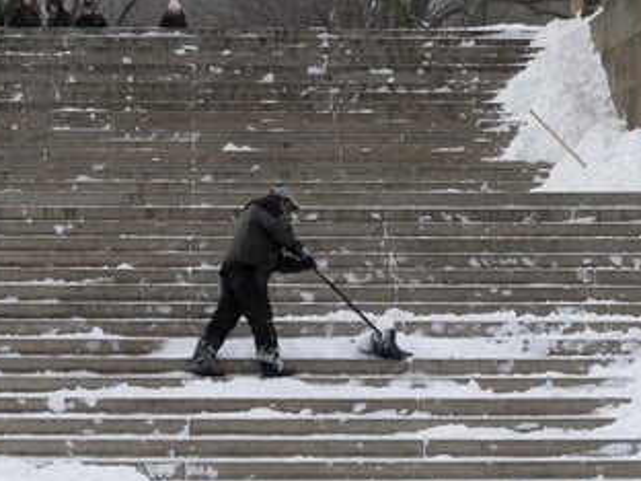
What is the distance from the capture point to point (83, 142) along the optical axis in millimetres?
19756

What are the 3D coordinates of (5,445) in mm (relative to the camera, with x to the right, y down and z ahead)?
(-2001, 1300, 11774)

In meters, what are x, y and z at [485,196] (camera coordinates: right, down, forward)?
(1.47, -0.40, 16.76)

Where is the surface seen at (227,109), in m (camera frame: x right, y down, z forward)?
(-1.06, -1.48, 21.08)

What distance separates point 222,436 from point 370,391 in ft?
3.75

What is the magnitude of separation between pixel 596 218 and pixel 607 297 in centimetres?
145

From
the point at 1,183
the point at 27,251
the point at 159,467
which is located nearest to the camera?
the point at 159,467

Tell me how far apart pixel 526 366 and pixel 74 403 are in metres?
3.16

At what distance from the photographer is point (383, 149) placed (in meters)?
19.8

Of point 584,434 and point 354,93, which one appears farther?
point 354,93

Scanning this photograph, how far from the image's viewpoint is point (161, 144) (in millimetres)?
19659

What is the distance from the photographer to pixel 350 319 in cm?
1359

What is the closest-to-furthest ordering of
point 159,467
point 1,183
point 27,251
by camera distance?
1. point 159,467
2. point 27,251
3. point 1,183

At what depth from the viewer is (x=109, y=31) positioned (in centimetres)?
2330

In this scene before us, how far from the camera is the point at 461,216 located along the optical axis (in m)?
15.2

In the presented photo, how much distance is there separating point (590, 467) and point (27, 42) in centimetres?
1246

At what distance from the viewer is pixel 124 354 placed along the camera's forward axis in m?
13.0

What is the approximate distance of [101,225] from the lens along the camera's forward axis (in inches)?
586

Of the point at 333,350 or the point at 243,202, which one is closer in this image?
the point at 333,350

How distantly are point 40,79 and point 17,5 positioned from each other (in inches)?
311

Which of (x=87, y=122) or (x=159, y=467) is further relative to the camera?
(x=87, y=122)

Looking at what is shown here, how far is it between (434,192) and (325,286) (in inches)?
186

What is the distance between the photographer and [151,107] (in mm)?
21053
